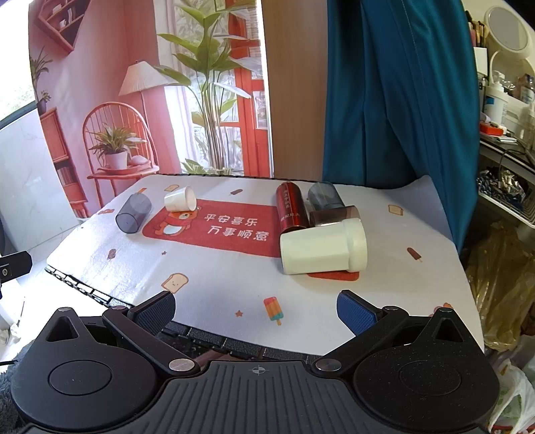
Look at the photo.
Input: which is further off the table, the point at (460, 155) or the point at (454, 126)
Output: It's the point at (454, 126).
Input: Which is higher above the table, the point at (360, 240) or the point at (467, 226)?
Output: The point at (360, 240) is higher.
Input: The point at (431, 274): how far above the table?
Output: It's 0.0 inches up.
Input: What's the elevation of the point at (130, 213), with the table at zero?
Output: It's 2.2 inches up.
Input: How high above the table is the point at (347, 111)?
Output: It's 8.5 inches up.
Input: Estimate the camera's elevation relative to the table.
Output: It's 12.7 inches up.
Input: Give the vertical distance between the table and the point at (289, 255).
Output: Its height is 2.1 inches.
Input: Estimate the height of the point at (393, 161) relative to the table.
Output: It's 3.8 inches up.
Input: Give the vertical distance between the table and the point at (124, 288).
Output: Its height is 0.0 inches.
